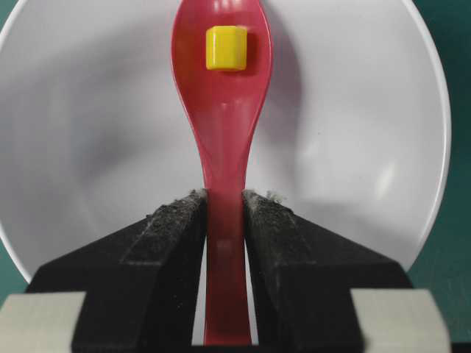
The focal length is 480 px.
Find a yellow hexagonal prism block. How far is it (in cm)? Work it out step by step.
Position in the image: (226, 48)
Endpoints: (226, 26), (226, 70)
Size in pixels = 70 - 26 = 44 px
Actual size ≈ 1.5 cm
Distance = focal length * actual size / size in pixels = 480 * 1.5 / 44 = 16.4 cm
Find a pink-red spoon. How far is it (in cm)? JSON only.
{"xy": [224, 140], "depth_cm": 16.9}
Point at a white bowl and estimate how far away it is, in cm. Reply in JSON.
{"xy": [89, 147], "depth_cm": 20.0}
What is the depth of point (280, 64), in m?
0.19
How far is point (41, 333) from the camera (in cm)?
7.1
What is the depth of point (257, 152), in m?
0.21
